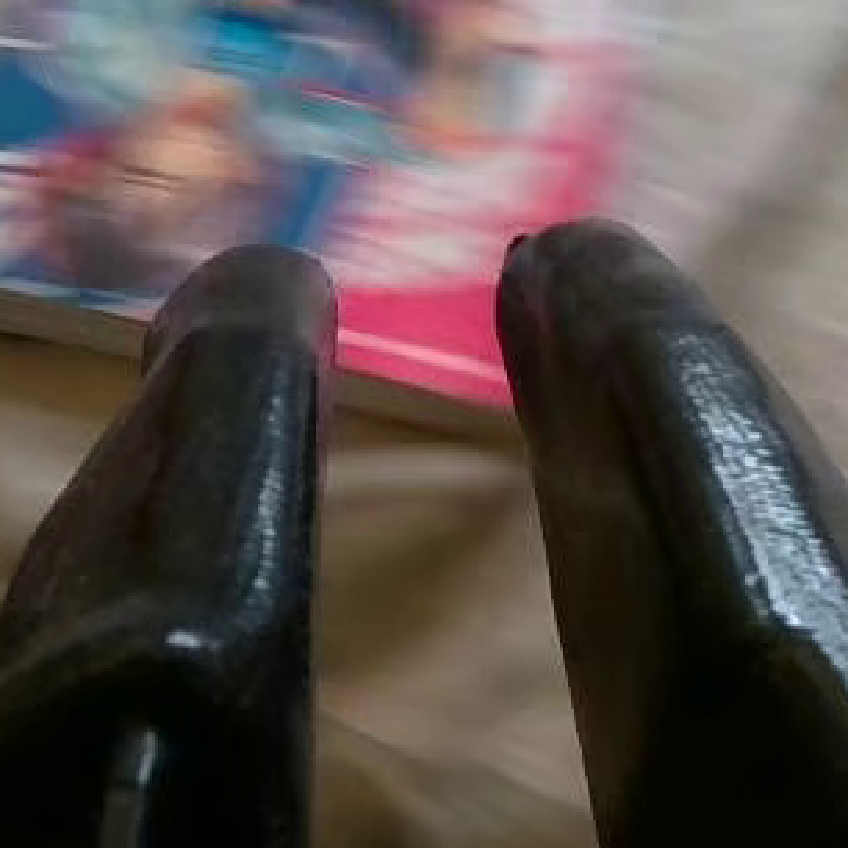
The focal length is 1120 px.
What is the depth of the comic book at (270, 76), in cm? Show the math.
Physical size ≈ 14.7 cm
Edge pixels: (2, 16), (621, 156)
Apparent size = √((621 - 2)² + (156 - 16)²) = 635 px
Depth = focal length · physical size / apparent size = 1120 · 14.7 / 635 = 25.9 cm
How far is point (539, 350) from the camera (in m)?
0.092
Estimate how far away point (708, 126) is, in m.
0.264
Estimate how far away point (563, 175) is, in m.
0.241
